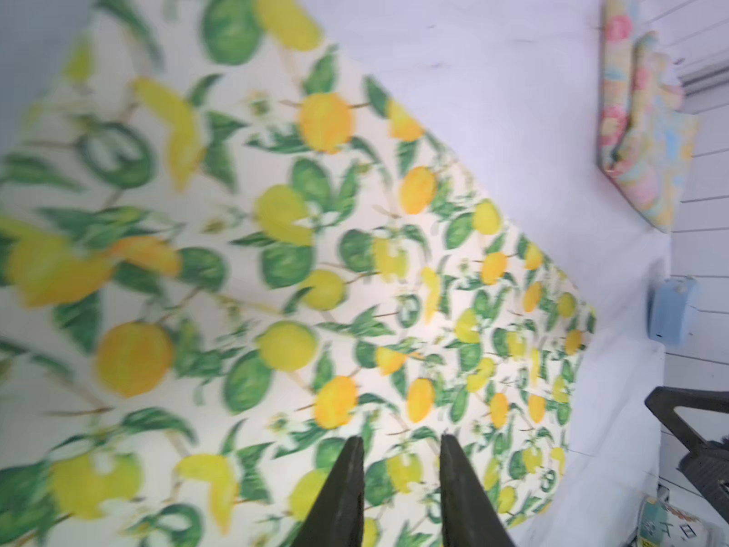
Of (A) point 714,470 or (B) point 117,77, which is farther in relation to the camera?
(A) point 714,470

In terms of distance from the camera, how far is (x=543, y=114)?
251mm

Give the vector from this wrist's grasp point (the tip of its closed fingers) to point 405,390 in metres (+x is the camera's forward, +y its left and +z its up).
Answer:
(0.093, -0.017, -0.015)

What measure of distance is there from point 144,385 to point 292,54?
14.1 centimetres

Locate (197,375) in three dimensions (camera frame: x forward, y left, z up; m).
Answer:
(0.131, 0.066, -0.039)

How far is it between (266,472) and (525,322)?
21.4cm

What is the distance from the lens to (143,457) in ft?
0.405

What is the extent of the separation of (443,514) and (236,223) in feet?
0.398

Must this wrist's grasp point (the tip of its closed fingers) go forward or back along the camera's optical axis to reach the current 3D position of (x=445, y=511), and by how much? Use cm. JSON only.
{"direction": "back", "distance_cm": 2.1}

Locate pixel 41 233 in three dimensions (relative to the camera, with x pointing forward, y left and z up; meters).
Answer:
(0.107, 0.101, 0.012)

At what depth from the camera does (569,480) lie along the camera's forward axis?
12.23 inches

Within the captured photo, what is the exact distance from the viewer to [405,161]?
0.178 m

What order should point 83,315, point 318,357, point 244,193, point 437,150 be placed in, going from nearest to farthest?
point 83,315 < point 244,193 < point 318,357 < point 437,150

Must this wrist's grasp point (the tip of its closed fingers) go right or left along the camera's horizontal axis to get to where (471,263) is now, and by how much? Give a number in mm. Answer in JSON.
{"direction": "right", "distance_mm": 68}

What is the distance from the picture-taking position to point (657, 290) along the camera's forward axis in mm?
418

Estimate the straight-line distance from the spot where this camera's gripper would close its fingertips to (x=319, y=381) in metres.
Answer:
0.071

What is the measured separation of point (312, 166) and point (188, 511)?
0.480ft

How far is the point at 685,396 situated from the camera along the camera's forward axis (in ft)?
0.600

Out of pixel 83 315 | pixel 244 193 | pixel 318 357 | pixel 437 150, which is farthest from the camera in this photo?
pixel 437 150

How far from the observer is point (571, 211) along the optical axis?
11.20 inches

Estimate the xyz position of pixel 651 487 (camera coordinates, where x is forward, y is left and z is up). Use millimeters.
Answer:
(475, -488, -341)

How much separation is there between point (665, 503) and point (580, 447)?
0.284m

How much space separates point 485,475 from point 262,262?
220 millimetres

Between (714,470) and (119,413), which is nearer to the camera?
(119,413)

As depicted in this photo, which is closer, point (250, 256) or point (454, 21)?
point (250, 256)

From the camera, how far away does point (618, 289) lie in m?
0.357

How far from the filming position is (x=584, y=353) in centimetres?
31.3
